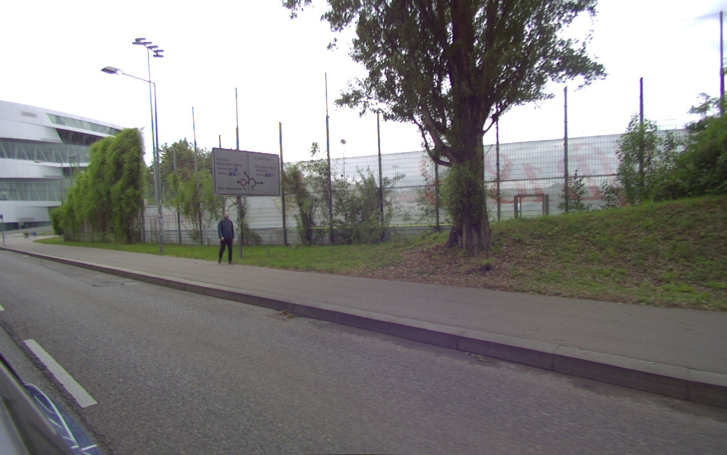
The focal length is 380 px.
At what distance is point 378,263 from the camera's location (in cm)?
1030

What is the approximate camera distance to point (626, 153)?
1427 centimetres

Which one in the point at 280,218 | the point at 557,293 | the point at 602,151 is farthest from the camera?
the point at 280,218

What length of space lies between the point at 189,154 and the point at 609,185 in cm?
5666

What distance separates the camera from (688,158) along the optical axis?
10.2m

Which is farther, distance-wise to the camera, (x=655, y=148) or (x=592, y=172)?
(x=592, y=172)

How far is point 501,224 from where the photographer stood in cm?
1066

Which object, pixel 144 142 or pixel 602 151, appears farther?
pixel 144 142

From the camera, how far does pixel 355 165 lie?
17.5 metres

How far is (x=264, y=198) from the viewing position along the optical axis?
19.1 m

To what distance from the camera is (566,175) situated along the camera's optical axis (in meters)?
14.9

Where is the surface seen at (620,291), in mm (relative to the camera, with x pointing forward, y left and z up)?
(6278, -4370, -1048)

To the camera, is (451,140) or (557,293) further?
(451,140)

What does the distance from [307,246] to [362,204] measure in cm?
426

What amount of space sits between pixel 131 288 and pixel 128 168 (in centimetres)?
2044

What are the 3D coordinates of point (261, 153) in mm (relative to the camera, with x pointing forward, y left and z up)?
(15909, 4070, 2968)

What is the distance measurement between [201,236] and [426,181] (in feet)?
44.9

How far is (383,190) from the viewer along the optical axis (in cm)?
1693

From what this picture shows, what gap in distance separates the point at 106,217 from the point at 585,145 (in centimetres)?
3327

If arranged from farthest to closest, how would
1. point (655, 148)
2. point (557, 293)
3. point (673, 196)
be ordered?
point (655, 148) > point (673, 196) > point (557, 293)

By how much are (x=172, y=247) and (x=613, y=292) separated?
20519 millimetres

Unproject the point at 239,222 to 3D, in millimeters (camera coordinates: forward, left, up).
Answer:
(19094, 5992, 190)

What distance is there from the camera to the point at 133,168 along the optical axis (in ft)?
86.3
